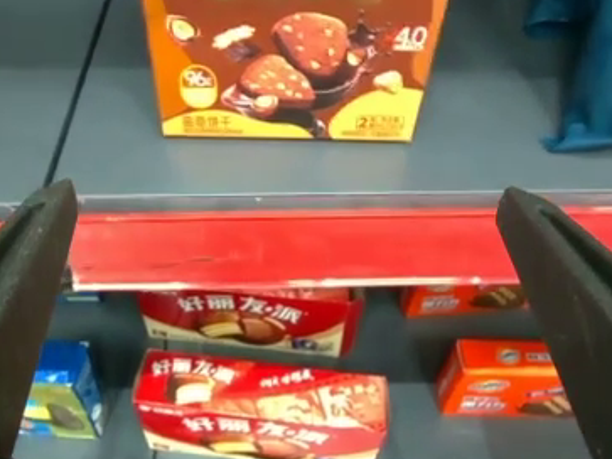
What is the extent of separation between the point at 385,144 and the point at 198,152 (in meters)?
0.101

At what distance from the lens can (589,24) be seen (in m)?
0.303

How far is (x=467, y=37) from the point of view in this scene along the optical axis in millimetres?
380

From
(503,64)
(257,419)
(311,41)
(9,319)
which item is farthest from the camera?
(257,419)

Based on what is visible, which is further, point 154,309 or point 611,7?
point 154,309

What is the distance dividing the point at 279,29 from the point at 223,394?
0.361 m

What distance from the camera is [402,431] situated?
60.7 cm

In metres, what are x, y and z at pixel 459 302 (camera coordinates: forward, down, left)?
(0.686, 0.088, -0.183)

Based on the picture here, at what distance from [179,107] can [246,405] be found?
0.318 m

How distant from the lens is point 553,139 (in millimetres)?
312

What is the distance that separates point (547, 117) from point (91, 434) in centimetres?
51.6

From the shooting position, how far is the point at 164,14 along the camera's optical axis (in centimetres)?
23.9

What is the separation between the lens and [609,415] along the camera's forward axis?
0.297 ft

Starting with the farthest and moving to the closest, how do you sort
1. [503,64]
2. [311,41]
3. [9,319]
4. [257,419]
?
1. [257,419]
2. [503,64]
3. [311,41]
4. [9,319]

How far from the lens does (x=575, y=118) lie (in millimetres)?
309

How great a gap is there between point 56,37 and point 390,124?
23.3cm

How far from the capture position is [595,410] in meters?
0.094

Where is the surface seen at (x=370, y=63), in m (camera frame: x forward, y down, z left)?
(0.262, -0.079, -0.030)

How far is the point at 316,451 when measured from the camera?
53.6 centimetres

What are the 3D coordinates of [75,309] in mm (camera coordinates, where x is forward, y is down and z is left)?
(654, 99, 284)

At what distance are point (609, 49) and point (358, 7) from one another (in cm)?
13.7

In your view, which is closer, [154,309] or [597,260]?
[597,260]

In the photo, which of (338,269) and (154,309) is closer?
(338,269)
